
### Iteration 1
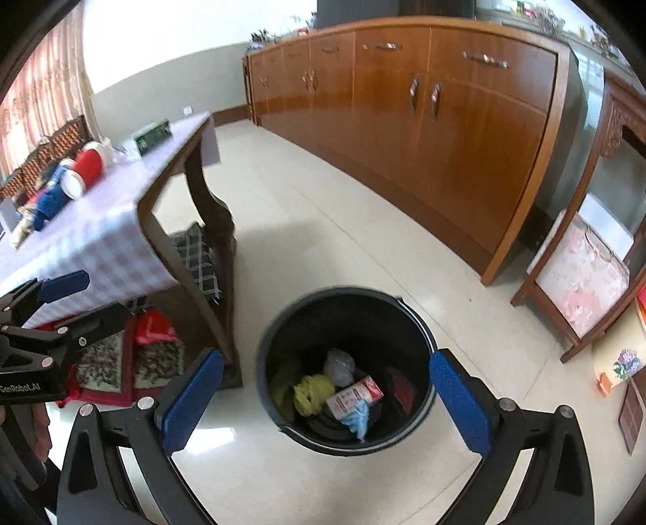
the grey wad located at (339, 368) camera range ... 45 cm
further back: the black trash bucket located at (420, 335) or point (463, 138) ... Point (463, 138)

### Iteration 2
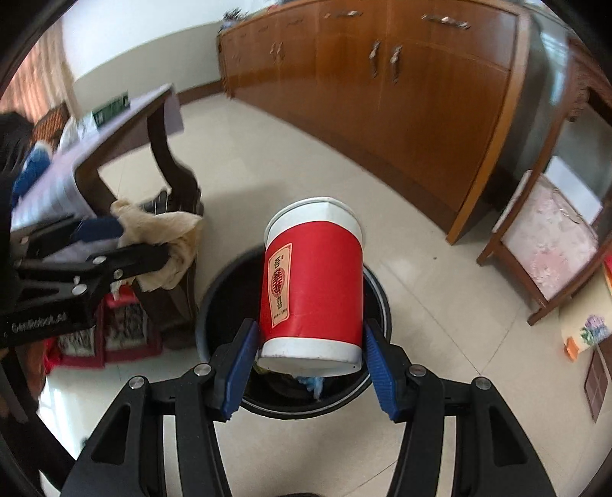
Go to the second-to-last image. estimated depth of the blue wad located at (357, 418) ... 40 cm
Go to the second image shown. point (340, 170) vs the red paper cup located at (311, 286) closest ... The red paper cup located at (311, 286)

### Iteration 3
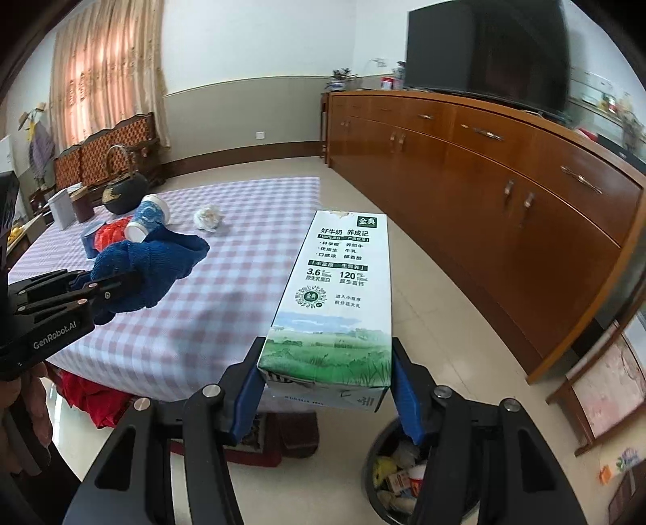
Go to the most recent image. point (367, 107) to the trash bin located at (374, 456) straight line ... 170 cm
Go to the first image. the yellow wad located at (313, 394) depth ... 43 cm
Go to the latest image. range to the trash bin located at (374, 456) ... 30 cm
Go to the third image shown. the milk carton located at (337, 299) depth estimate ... 12 cm
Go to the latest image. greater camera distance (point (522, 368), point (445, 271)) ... Point (445, 271)
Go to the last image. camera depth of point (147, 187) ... 52 cm
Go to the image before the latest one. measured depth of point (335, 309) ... 9 cm
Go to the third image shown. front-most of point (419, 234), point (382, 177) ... Point (419, 234)
